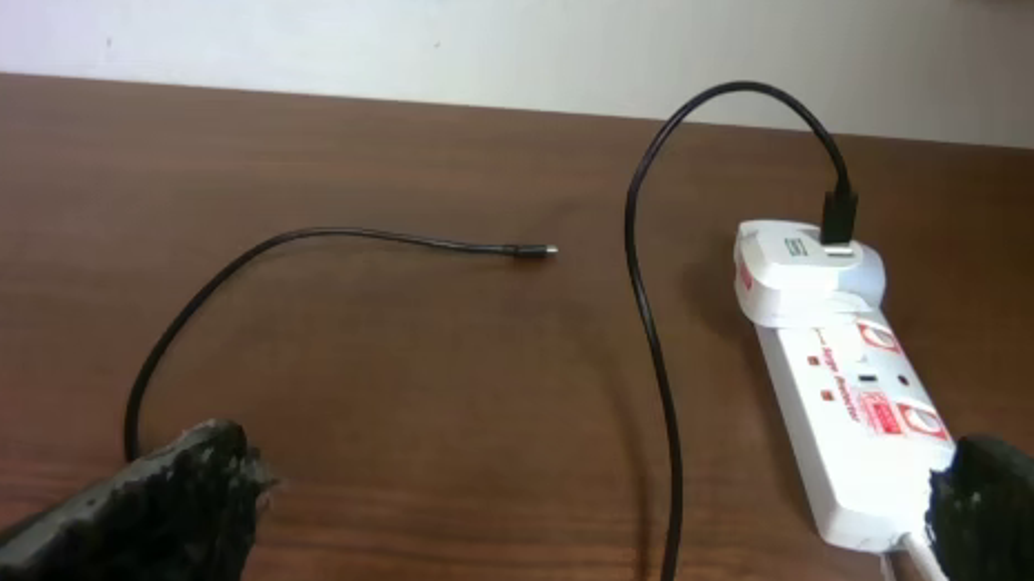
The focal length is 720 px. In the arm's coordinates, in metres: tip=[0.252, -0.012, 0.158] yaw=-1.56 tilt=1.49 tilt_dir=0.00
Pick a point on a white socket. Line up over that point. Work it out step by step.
White socket: pixel (859, 412)
Where the gripper would land: below the picture
Offset right in the picture ≈ 0.122 m
Offset up in the picture ≈ 0.162 m
Picture right, in the arm's axes = (cos(yaw), sin(yaw)) = (cos(-1.56), sin(-1.56)) = (0.011, -1.000)
Picture up, in the arm's axes = (-sin(yaw), cos(yaw)) = (1.000, 0.011)
Move = offset right · picture right + offset up · picture up = 0.122 · (0.011, -1.000) + 0.162 · (1.000, 0.011) = (0.163, -0.120) m
New position = tip + move = (0.252, -0.012) + (0.163, -0.120) = (0.415, -0.132) m
Length of the move = √(0.163² + (-0.120)²) = 0.202 m
Lined up to begin with (within 0.02 m)? 0.202 ≥ 0.02, so no
